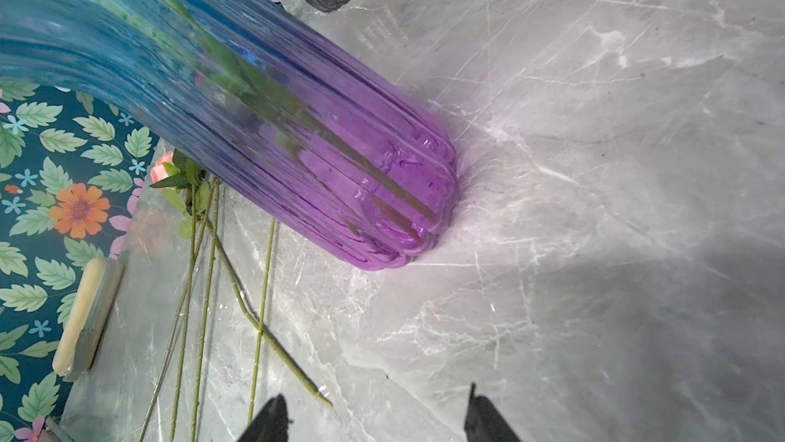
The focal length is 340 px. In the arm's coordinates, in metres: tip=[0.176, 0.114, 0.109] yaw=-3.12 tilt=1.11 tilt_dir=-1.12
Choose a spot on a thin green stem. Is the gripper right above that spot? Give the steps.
Thin green stem: pixel (262, 331)
Where the gripper would land: (508, 412)
Offset right in the picture ≈ -0.205 m
Offset up in the picture ≈ 0.059 m
Picture right, in the arm's axes = (cos(yaw), sin(yaw)) = (cos(-3.12), sin(-3.12)) = (-1.000, -0.022)
Picture up, in the arm's axes = (-sin(yaw), cos(yaw)) = (0.022, -1.000)
Move = offset right · picture right + offset up · picture up = -0.205 · (-1.000, -0.022) + 0.059 · (0.022, -1.000) = (0.206, -0.054) m
New position = tip + move = (0.176, 0.114) + (0.206, -0.054) = (0.382, 0.060) m
Distance to move = √(0.206² + (-0.054)²) = 0.213 m
Lined up (within 0.02 m)? 0.213 ≥ 0.02, so no
